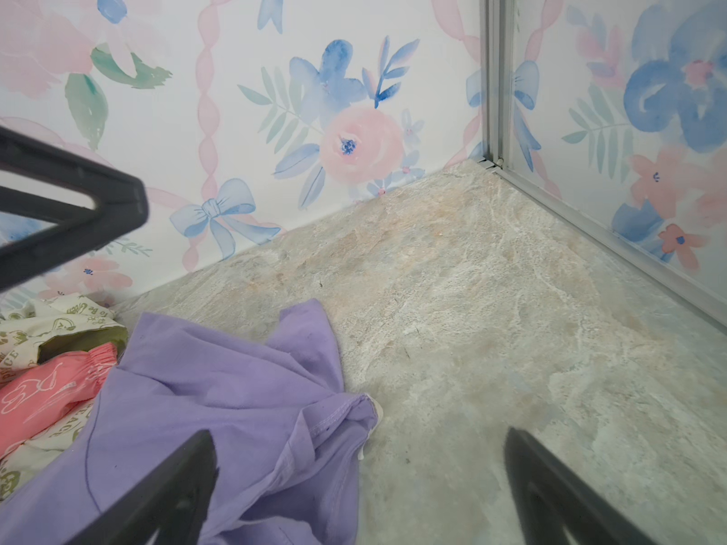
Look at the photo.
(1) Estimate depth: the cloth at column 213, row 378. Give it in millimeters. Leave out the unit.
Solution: 291
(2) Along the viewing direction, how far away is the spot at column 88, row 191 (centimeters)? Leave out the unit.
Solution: 9.7
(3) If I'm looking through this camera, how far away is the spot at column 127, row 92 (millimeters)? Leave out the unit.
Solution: 410
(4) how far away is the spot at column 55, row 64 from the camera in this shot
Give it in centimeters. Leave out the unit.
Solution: 37.7
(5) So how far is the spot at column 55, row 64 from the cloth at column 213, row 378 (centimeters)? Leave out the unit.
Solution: 42.5
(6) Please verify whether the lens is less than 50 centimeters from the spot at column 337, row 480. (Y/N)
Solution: Y
